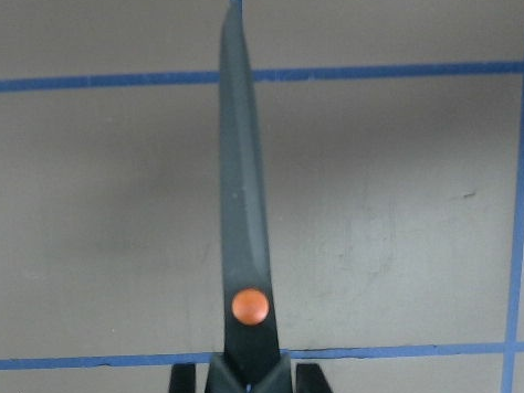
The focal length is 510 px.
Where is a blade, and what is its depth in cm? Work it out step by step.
Pixel: (250, 344)
Endpoints: (222, 30), (254, 382)
Span in pixels = √((254 - 222)² + (382 - 30)²) = 353 px
Physical span ≈ 10.3 cm
Distance from the camera = focal length × physical span / span in pixels = 510 × 10.3 / 353 = 14.9 cm
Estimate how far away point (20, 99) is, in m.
0.43
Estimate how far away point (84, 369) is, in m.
0.46
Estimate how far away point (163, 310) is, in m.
0.46
